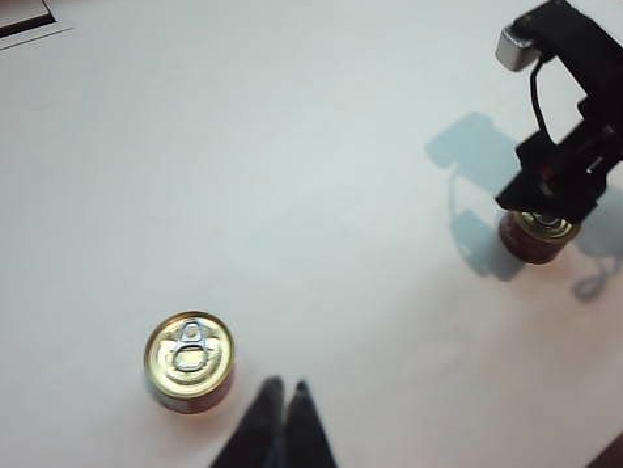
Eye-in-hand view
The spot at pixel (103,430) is 0.0 cm above the table.
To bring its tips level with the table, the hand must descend 31.2 cm.
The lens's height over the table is 41.1 cm.
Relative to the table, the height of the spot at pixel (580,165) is 12.1 cm.
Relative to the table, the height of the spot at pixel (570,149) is 12.8 cm.
